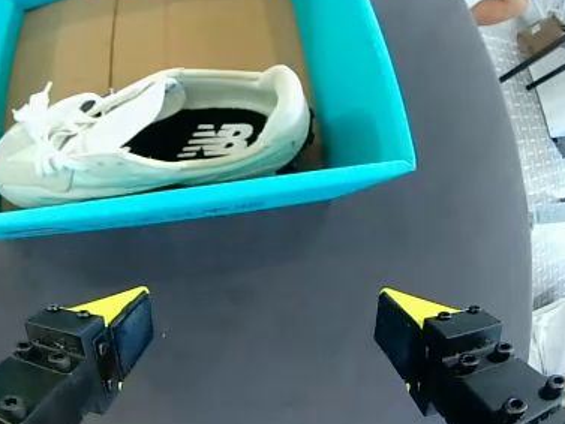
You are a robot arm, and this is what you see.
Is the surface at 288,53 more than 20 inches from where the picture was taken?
No.
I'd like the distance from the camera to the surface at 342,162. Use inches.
10.6 inches.
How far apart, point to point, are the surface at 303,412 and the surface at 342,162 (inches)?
10.3 inches.
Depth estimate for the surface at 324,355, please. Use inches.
11.7 inches.
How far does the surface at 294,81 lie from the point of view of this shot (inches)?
7.0 inches.
